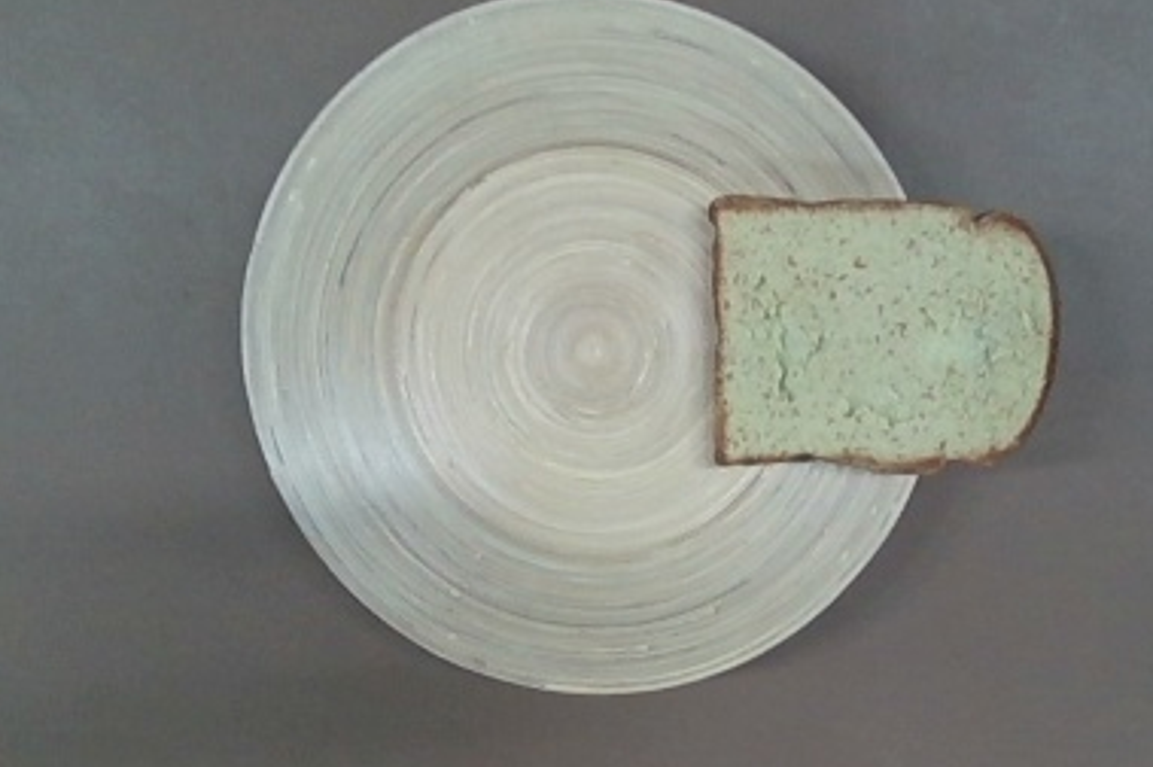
[INFO] the bread at (x=883, y=324) width estimate (millimeters): 139
[INFO] depth to the bread at (x=883, y=324) (millimeters): 483
[INFO] camera depth of the plate at (x=479, y=318) (millimeters): 536
